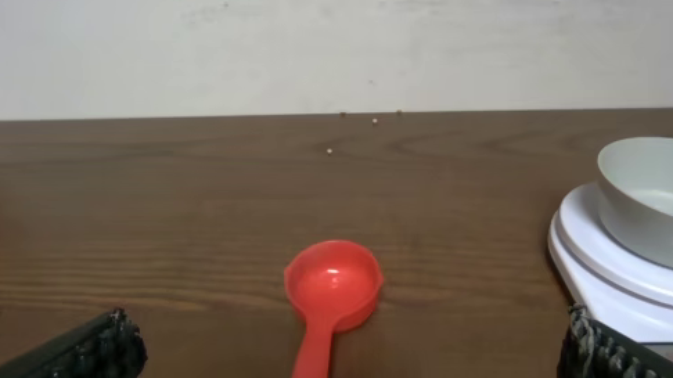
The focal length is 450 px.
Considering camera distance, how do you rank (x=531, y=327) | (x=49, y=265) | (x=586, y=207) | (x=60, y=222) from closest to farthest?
1. (x=531, y=327)
2. (x=586, y=207)
3. (x=49, y=265)
4. (x=60, y=222)

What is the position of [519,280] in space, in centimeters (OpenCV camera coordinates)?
(13.8, 6.9, 33.3)

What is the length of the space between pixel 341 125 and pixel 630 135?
35.6cm

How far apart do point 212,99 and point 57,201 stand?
0.233m

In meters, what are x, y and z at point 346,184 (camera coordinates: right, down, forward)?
(0.011, -0.004, 0.458)

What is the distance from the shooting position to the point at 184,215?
0.424m

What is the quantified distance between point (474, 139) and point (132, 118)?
45.6cm

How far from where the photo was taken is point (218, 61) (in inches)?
22.85

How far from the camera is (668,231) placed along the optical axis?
26.3 centimetres

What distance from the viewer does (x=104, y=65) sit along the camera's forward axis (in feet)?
1.932

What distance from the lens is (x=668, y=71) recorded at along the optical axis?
56.8cm

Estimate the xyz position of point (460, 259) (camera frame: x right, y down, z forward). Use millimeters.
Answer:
(99, 56, 355)

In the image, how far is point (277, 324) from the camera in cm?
30.8

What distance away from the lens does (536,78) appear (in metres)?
0.579

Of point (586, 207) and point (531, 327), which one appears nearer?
point (531, 327)

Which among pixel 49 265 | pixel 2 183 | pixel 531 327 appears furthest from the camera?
pixel 2 183

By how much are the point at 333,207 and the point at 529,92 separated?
34.1 centimetres

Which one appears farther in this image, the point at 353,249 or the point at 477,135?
the point at 477,135

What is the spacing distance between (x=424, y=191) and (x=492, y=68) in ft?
0.780

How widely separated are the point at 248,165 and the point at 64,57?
11.86 inches

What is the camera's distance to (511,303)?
31.3cm

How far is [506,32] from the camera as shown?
0.549 meters

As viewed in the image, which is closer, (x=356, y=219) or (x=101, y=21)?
(x=356, y=219)
